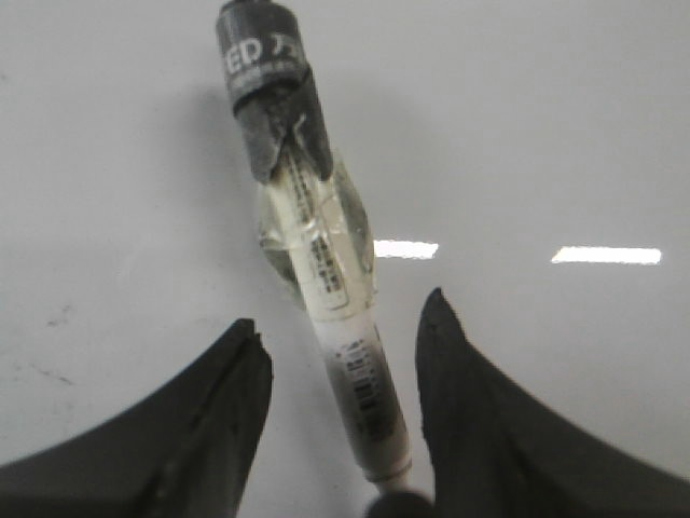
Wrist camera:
Compute the depth of the surface at 240,168 in camera coordinates. Tell me briefly.

From the lens, the surface at 240,168 is about 14.4 cm away.

Depth estimate for the surface at 416,269, please. Tell me briefly.

The surface at 416,269 is at a depth of 15.4 cm.

How much distance separates the camera from the surface at 382,292? Tell me briefly.

The surface at 382,292 has a depth from the camera of 15.1 cm.

Compute the depth of the surface at 603,26 in camera coordinates. Tell me briefly.

The depth of the surface at 603,26 is 17.3 cm.

What distance is the surface at 265,251 from the camera at? Tell me briefly.

Seen from the camera, the surface at 265,251 lies at a depth of 13.2 cm.

